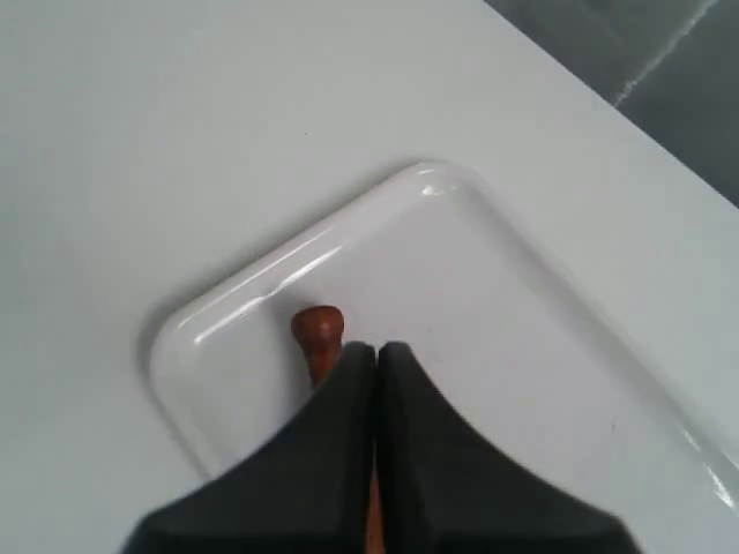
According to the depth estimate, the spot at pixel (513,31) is 37 cm from the camera.
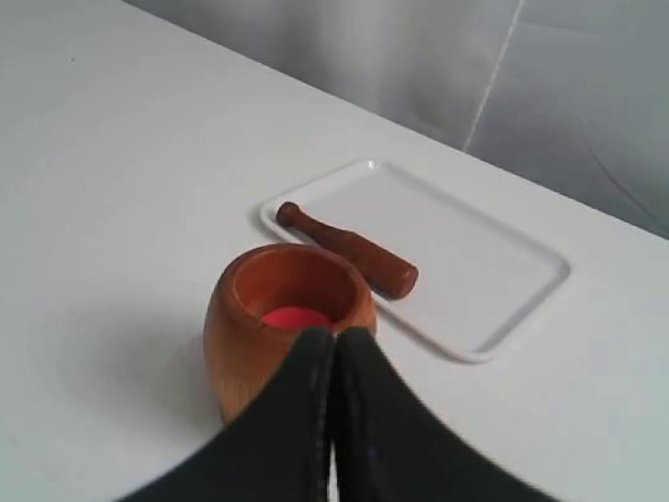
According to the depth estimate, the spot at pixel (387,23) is 85 cm from the camera.
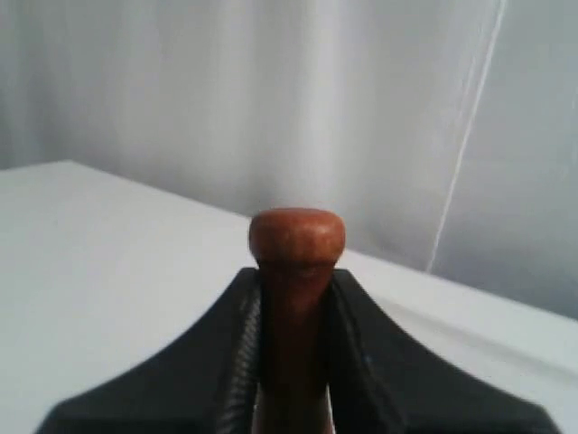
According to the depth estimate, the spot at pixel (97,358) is 38 cm from the camera.
